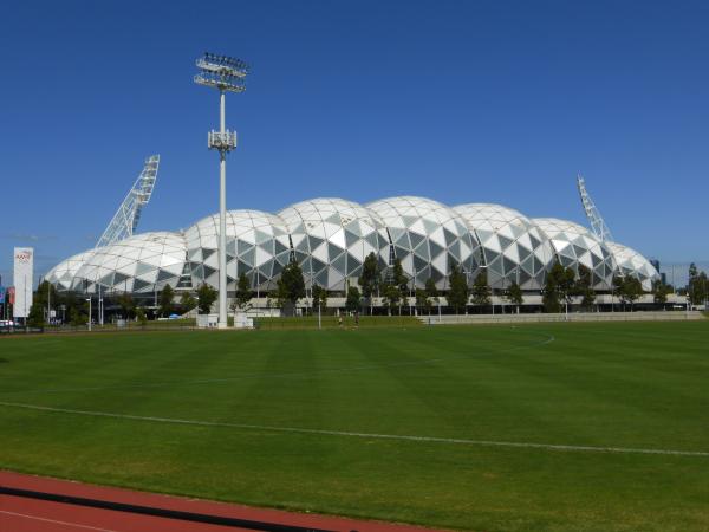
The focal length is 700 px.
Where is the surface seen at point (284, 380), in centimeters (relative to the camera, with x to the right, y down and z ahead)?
(-224, 362, 2219)

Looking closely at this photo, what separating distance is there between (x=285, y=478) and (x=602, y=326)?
55514mm

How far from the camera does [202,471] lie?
35.1 ft

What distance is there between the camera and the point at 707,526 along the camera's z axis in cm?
779

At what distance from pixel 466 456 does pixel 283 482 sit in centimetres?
313

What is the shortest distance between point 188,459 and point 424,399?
757 centimetres

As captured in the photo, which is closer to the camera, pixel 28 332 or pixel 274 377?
pixel 274 377

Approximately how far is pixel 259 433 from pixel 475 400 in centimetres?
612

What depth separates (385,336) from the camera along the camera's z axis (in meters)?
48.8

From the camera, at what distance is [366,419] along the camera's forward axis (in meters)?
14.8

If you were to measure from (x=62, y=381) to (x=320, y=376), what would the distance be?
27.8 feet

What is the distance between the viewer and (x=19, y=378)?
23.7 m

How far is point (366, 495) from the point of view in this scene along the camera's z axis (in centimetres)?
927

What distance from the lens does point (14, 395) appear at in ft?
64.4

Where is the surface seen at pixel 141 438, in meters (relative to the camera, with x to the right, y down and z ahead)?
(-4.06, 3.27, 13.29)

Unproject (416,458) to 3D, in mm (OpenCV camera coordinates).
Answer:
(1006, 3114, 11320)

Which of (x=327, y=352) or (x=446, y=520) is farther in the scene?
(x=327, y=352)

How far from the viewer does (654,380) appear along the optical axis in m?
20.6

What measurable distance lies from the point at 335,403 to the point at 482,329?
140 ft

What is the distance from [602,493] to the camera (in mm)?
9125

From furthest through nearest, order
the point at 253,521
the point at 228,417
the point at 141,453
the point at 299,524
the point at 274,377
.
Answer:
the point at 274,377 → the point at 228,417 → the point at 141,453 → the point at 299,524 → the point at 253,521

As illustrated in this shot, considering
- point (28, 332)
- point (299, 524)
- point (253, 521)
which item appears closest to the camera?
point (253, 521)

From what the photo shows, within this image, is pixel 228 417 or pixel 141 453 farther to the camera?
pixel 228 417
